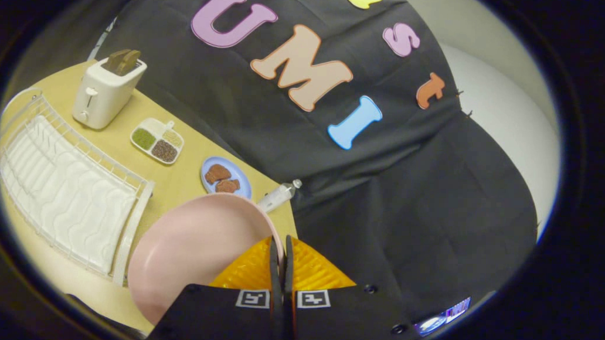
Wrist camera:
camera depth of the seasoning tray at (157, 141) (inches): 18.0
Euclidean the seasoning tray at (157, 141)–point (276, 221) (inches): 21.5
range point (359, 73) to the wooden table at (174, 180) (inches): 33.0
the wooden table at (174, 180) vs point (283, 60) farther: point (283, 60)
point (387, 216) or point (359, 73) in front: point (359, 73)
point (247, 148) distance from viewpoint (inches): 33.1
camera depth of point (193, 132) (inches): 26.1
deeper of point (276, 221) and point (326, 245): point (326, 245)
